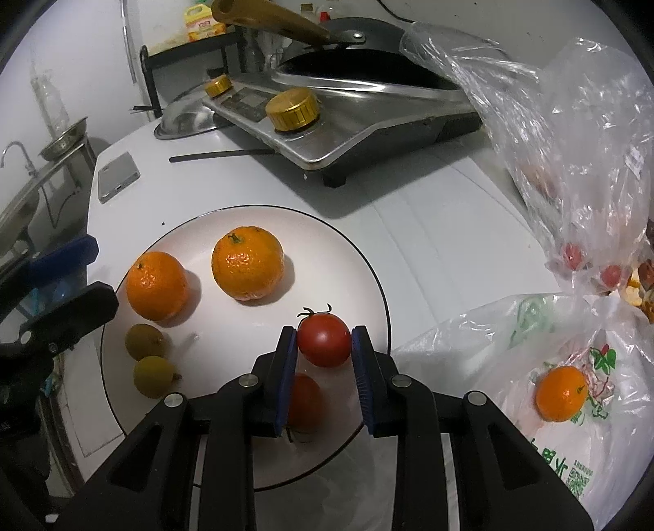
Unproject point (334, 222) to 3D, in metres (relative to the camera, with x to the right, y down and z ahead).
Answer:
(0.009, -0.037, 0.207)

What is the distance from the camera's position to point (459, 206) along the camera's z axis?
8.73 inches

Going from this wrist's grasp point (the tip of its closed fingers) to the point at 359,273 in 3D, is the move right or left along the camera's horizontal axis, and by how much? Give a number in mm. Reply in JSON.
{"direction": "right", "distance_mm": 20}

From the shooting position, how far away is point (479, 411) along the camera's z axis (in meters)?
0.057

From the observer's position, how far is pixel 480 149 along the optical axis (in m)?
0.307

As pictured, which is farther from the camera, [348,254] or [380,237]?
[380,237]

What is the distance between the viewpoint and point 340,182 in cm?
23.3

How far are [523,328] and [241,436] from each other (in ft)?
0.508

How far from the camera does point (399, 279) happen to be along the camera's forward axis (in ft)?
0.565

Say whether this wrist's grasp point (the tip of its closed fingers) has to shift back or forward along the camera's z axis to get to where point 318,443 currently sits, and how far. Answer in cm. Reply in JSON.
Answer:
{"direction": "back", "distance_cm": 3.7}

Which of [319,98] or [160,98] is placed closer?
[319,98]

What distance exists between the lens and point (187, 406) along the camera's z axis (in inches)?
2.55

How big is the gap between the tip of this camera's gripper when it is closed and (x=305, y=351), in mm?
18

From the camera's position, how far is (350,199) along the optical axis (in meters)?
0.225

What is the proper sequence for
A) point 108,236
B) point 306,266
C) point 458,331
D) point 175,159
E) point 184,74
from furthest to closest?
point 184,74, point 175,159, point 108,236, point 306,266, point 458,331

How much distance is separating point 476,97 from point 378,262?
240mm

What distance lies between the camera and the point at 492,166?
27.7 centimetres

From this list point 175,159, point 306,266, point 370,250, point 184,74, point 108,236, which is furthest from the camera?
point 184,74

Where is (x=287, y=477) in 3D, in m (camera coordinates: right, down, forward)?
(-0.015, 0.088, 0.077)

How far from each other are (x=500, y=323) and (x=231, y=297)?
17.0cm

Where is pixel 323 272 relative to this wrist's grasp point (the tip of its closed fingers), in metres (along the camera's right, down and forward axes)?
(-0.001, -0.033, 0.029)

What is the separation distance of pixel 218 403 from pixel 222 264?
82 millimetres

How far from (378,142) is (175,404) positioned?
0.759 feet

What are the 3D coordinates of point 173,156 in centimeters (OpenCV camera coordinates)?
(-22.2, -16.5, 30.0)

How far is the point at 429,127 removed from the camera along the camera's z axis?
0.734 feet

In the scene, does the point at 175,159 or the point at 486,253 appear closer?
the point at 486,253

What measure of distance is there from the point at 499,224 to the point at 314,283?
0.646ft
